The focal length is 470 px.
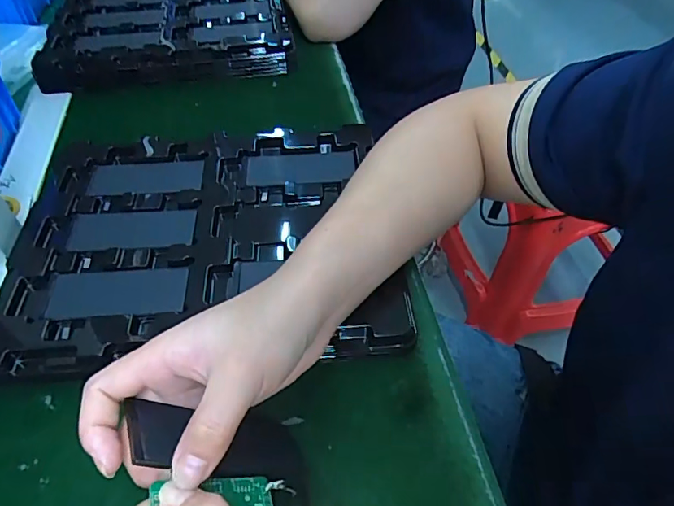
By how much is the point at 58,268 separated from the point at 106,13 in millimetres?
390

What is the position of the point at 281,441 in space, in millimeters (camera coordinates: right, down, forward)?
(-32, 109, 272)

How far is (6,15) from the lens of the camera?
1.784ft

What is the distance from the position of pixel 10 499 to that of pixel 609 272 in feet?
1.16

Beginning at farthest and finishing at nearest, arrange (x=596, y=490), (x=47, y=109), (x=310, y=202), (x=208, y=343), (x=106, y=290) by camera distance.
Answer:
(x=47, y=109) > (x=310, y=202) > (x=106, y=290) > (x=596, y=490) > (x=208, y=343)

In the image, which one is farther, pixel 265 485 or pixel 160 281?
pixel 160 281

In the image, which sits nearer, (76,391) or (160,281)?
(76,391)

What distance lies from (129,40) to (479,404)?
21.66 inches

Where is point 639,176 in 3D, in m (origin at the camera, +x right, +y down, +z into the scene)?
(0.156, -0.040, 0.251)

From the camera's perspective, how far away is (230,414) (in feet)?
0.64

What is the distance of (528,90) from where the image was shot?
0.31m

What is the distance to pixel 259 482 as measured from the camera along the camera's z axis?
8.69 inches

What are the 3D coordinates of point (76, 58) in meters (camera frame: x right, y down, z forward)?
(-0.274, -0.205, 0.490)

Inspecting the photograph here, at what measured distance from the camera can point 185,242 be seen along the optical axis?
343 mm

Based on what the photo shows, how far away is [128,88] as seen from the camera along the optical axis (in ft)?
1.62

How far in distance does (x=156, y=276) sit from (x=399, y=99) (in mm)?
605

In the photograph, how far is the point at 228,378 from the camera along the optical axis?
0.20 metres

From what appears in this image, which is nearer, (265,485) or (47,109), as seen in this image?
(265,485)

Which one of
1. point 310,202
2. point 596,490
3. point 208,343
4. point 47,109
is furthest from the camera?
point 47,109

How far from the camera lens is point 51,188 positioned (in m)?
0.38

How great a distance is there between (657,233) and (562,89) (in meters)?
0.10

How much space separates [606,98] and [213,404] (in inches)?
10.27

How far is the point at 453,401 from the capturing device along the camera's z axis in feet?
0.95
